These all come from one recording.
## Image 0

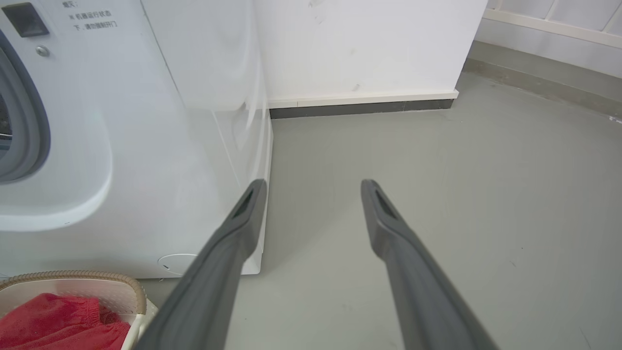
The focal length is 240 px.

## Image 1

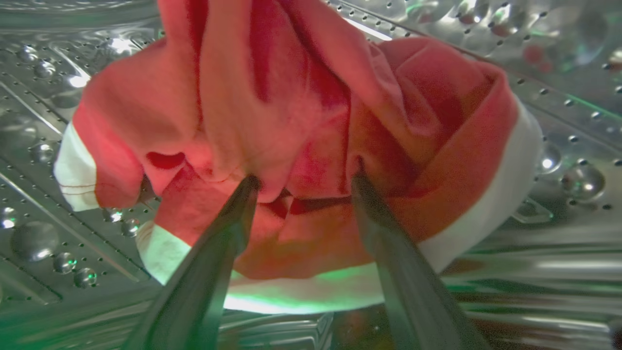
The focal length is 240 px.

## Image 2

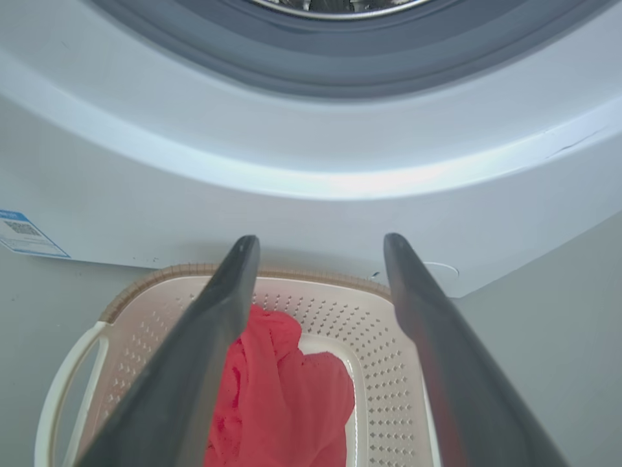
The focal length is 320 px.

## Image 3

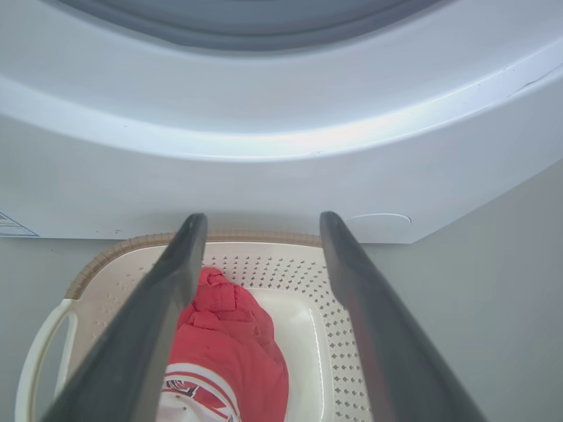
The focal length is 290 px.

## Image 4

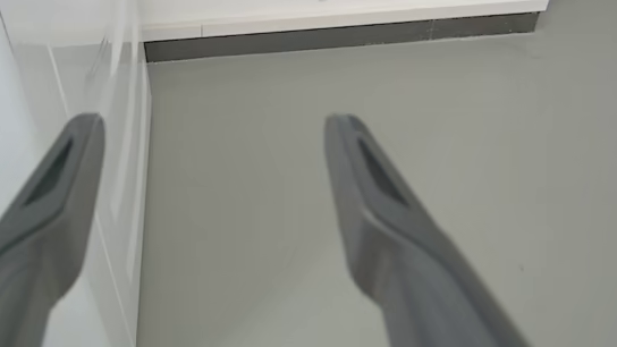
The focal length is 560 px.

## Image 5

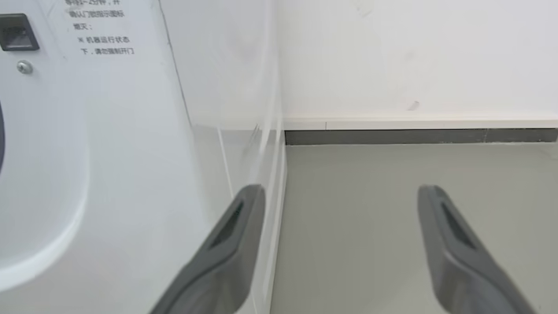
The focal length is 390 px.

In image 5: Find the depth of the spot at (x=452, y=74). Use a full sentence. Along the camera's viewing axis, the spot at (x=452, y=74) is 82.2 centimeters out.
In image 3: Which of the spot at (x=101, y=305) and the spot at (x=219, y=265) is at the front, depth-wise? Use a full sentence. From the camera's viewpoint, the closer of the spot at (x=101, y=305) and the spot at (x=219, y=265) is the spot at (x=101, y=305).
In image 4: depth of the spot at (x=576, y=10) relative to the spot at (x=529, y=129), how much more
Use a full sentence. Compared with the spot at (x=529, y=129), the spot at (x=576, y=10) is farther from the lens by 23.6 centimeters.
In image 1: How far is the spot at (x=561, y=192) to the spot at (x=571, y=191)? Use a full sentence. A straight line from the spot at (x=561, y=192) to the spot at (x=571, y=191) would be 0.6 centimeters long.
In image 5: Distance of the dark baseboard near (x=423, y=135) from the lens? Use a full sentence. The dark baseboard near (x=423, y=135) has a depth from the camera of 92.7 centimeters.
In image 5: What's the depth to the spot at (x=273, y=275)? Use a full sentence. The spot at (x=273, y=275) appears at a camera distance of 66.6 centimeters.
